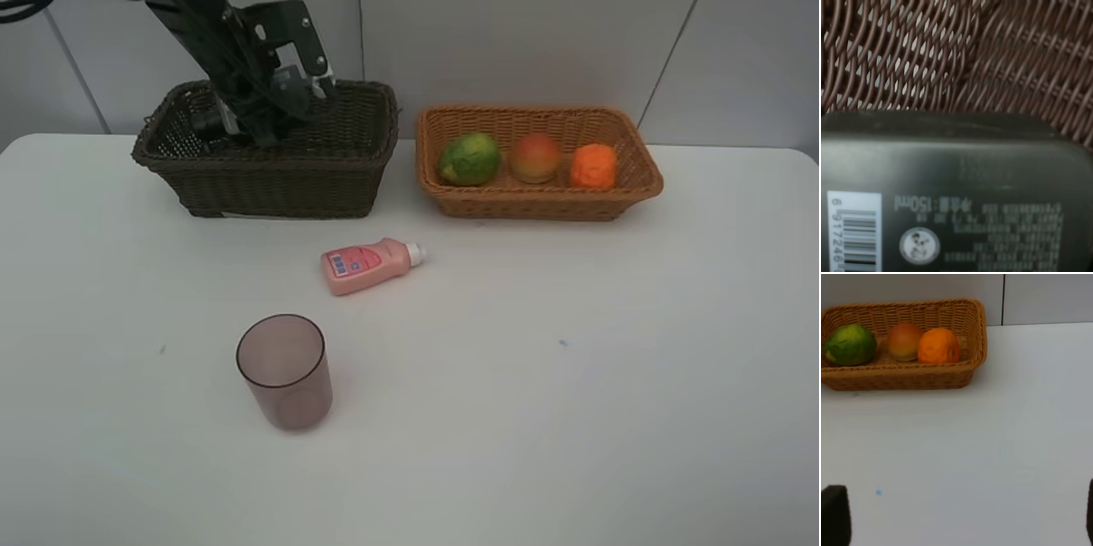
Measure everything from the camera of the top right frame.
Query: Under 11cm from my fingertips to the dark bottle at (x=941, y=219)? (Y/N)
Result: Y
